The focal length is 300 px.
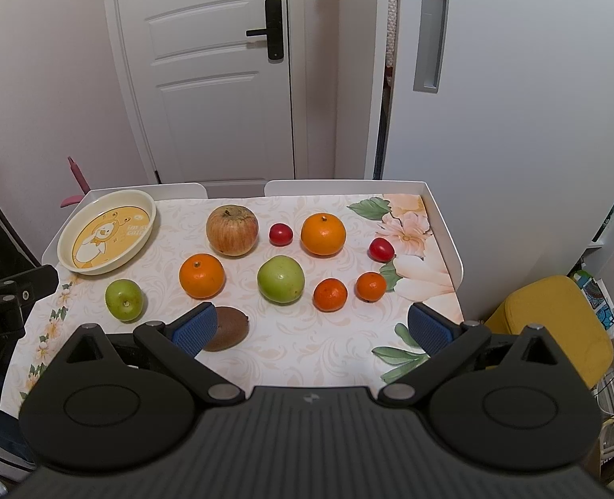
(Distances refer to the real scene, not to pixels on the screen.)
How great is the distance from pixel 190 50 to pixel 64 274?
3.540 ft

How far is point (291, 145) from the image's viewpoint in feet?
4.405

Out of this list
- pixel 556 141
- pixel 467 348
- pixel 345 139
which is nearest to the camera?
pixel 467 348

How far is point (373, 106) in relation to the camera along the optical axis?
45.0 cm

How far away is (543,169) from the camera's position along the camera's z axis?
509 mm

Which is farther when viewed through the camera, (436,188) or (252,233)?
(436,188)

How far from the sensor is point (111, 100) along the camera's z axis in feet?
3.338

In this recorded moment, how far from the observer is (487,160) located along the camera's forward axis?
20.03 inches

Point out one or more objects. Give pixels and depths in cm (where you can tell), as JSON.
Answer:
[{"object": "small green apple", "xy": [123, 300], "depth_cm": 31.4}, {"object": "red-yellow apple", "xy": [231, 230], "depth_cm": 37.2}, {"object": "yellow stool", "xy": [563, 315]}, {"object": "big green apple", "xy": [281, 279], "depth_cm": 33.3}, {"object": "kiwi", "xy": [228, 328], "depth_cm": 30.3}]

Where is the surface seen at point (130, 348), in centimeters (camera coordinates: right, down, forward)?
(-5.6, 3.2, 8.0)

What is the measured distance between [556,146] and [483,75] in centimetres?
27.4

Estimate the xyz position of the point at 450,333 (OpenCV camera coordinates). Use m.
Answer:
(0.051, 0.030, 0.095)

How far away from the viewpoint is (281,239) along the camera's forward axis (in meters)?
0.416

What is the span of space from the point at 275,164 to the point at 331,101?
1.381ft

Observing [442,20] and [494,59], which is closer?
[442,20]

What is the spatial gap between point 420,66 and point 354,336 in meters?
0.419

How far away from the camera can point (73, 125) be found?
815 mm

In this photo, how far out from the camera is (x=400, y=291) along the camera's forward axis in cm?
36.7
